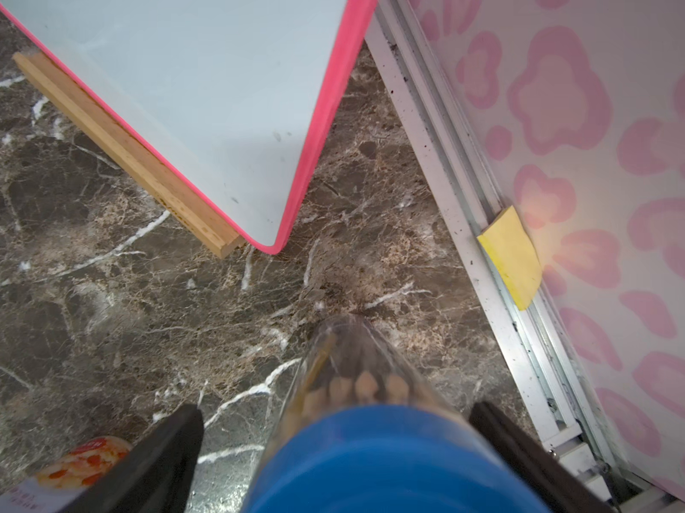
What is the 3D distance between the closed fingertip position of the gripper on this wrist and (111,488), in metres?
0.059

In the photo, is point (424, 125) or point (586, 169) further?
point (424, 125)

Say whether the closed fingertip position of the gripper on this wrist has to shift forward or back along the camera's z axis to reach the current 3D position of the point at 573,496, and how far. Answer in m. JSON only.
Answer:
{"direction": "back", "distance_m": 0.033}

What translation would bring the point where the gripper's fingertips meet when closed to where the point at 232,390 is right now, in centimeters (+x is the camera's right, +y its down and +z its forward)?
(-9.1, 5.5, 14.5)

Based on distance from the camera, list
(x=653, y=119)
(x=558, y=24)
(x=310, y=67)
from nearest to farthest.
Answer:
(x=310, y=67)
(x=653, y=119)
(x=558, y=24)

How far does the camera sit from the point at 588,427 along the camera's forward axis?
0.292m

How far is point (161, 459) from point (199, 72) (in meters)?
0.131

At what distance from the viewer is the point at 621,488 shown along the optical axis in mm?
293

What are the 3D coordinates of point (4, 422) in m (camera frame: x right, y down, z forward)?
(-0.276, 0.126, 0.223)

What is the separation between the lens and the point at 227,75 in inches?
4.35

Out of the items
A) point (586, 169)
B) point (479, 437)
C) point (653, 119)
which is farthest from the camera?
point (586, 169)

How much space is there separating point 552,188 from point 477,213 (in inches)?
2.53

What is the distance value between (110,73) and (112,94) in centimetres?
2.0

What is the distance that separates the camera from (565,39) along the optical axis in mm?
214

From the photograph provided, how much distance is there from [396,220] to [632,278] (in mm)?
190

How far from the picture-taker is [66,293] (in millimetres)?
235

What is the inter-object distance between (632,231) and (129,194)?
40.7 cm

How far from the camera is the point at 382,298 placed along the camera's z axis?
0.842 ft

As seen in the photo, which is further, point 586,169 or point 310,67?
point 586,169

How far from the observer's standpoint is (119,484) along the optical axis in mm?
60

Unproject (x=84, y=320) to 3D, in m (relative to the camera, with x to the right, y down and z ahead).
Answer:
(-0.218, 0.050, 0.234)

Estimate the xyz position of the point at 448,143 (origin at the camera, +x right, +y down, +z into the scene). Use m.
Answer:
(0.106, -0.105, 0.292)

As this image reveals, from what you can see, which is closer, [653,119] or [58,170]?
[653,119]

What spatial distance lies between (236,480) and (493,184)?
0.363 m

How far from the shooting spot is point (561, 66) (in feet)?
0.730

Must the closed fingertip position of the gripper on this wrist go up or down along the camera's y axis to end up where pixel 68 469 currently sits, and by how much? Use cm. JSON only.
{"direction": "down", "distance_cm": 8.5}

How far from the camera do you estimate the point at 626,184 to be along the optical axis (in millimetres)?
216
